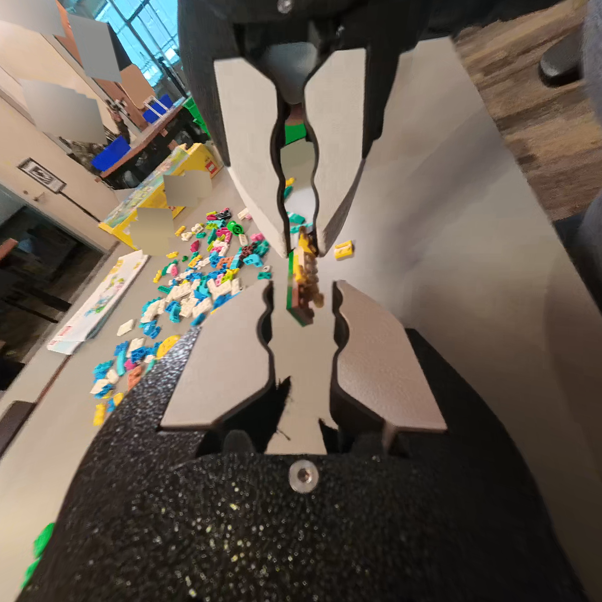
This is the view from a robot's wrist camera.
the point at column 260, row 224 camera range: 14.0 centimetres.
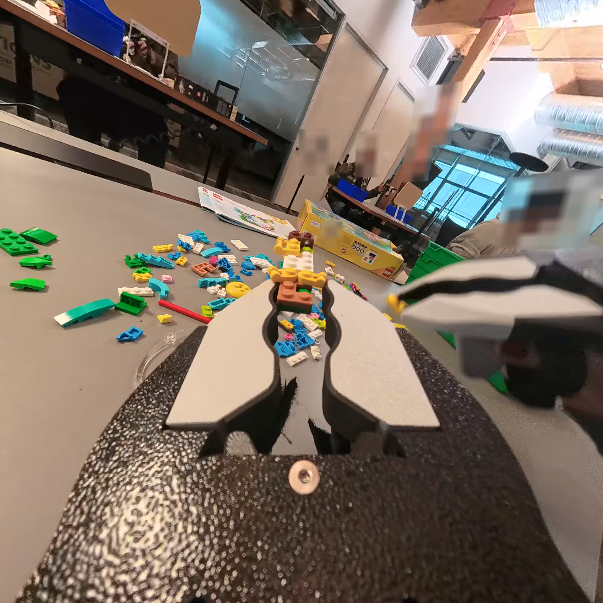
the point at column 301, row 415 camera range: 19.0 centimetres.
